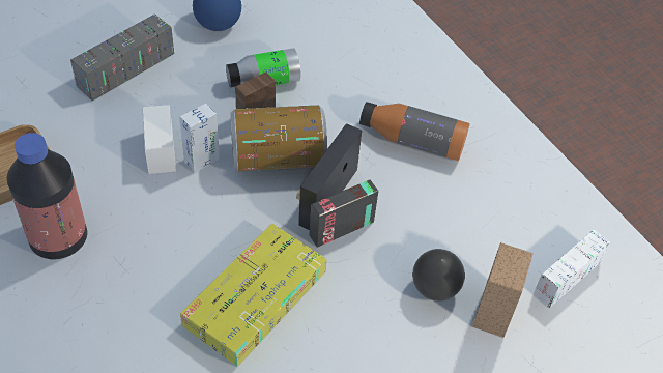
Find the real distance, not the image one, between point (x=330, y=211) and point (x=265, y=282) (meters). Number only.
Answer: 0.105
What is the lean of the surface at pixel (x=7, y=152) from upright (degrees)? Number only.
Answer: 90
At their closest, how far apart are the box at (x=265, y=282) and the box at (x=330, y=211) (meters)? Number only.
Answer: 0.020
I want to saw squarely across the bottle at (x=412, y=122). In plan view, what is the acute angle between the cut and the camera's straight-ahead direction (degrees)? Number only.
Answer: 19
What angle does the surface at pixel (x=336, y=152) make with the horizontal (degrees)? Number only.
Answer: 0
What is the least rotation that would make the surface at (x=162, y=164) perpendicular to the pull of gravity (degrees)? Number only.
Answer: 90
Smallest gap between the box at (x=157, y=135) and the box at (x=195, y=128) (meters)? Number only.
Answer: 0.011
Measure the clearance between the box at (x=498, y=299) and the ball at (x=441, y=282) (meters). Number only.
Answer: 0.023
